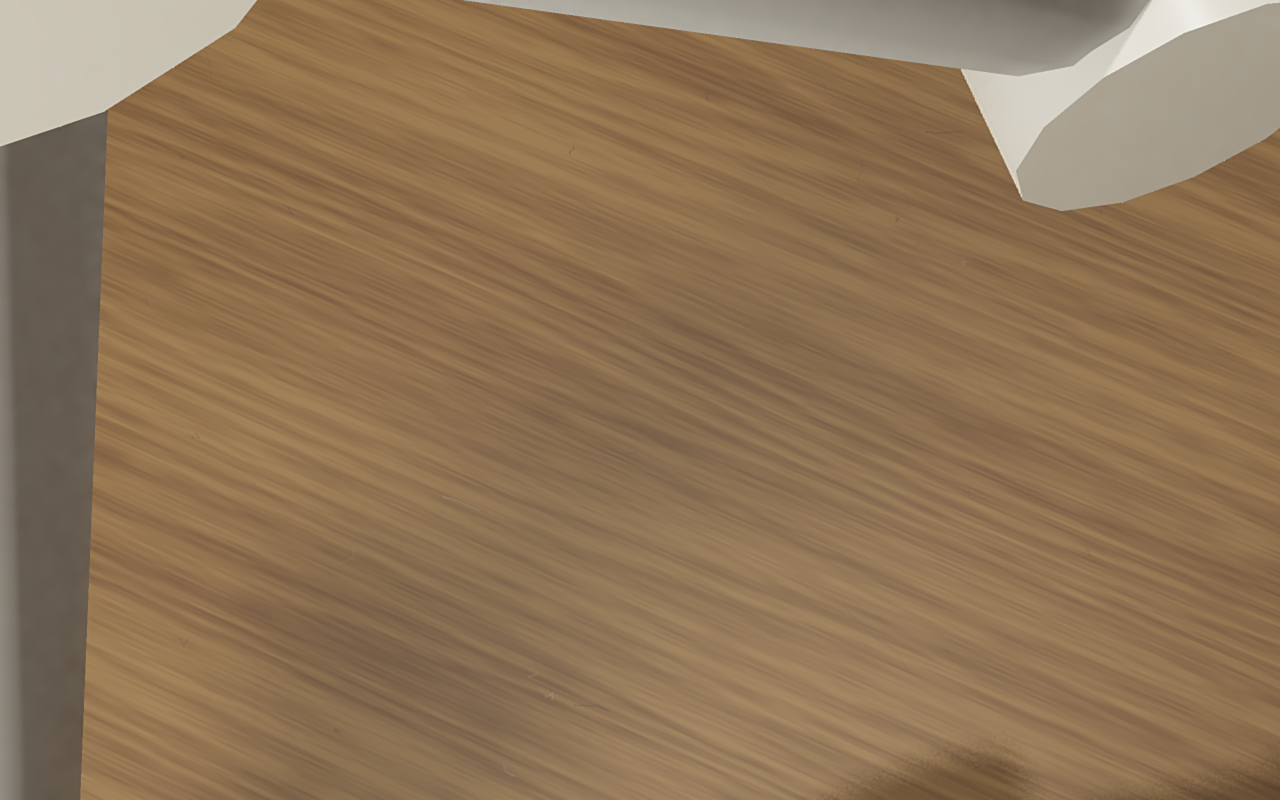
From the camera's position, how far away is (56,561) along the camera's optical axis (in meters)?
0.295

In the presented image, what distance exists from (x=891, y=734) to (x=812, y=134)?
0.611 feet

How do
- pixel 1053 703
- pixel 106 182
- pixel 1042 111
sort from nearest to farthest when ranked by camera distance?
pixel 1042 111, pixel 1053 703, pixel 106 182

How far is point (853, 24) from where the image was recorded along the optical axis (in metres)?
0.287

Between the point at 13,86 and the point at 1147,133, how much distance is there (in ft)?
0.738

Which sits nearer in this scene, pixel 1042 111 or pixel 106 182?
pixel 1042 111

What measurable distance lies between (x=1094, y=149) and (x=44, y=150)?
0.638 feet

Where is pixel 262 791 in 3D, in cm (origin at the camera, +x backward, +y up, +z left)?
(-69.8, -10.8, 10.4)

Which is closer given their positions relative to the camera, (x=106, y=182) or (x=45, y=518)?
(x=45, y=518)

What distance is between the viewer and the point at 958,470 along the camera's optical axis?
2.394 ft

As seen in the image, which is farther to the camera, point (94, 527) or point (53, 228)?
point (94, 527)

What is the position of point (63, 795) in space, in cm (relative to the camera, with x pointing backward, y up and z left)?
(-38.3, -6.0, 8.7)

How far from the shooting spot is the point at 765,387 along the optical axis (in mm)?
739

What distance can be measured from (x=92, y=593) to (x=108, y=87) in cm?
55.6

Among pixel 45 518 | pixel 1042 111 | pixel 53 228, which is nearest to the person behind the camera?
pixel 53 228

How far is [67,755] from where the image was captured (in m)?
0.367

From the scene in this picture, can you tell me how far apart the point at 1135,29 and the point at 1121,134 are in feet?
0.081

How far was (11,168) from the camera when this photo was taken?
0.206 m

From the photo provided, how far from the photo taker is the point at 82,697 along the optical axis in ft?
1.210

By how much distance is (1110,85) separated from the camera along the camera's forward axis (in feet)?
1.138

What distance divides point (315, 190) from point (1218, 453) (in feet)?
0.911

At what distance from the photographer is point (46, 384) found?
0.249 meters

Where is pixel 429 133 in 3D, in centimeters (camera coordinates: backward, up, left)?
(-77.0, 8.1, 6.4)
